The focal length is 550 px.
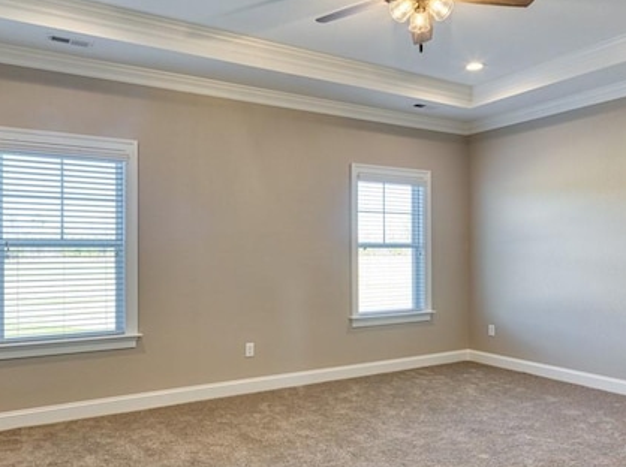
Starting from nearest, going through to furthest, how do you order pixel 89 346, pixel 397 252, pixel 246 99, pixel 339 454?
pixel 339 454
pixel 89 346
pixel 246 99
pixel 397 252

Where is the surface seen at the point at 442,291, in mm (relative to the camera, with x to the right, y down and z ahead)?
(1424, 639, 6045)

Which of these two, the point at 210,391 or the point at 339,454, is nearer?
the point at 339,454

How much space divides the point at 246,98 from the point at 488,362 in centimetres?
377

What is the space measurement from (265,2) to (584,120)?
324cm

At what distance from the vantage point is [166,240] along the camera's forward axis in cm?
443

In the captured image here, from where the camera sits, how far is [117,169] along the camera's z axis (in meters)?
4.25

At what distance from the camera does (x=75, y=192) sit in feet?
13.4

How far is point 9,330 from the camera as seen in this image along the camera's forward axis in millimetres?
3804

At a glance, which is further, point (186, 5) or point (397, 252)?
point (397, 252)

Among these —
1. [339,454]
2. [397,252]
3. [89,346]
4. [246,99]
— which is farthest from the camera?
[397,252]

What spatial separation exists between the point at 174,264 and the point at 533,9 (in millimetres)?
3219

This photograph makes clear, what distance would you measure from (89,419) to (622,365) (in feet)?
14.5

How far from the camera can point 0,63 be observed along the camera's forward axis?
3.86 meters

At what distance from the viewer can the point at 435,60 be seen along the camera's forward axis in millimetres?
4715

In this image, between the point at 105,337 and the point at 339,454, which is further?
the point at 105,337

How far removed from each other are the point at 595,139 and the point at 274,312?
10.9 feet

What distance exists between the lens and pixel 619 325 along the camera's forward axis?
4.81 m

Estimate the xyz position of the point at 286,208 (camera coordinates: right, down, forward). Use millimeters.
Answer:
(-241, -222, 5028)

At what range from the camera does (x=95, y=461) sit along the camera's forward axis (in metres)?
3.20

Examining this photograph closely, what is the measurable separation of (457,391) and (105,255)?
318cm

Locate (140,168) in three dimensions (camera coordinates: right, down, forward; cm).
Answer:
(-136, -51, 433)

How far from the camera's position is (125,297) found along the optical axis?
4.23 m
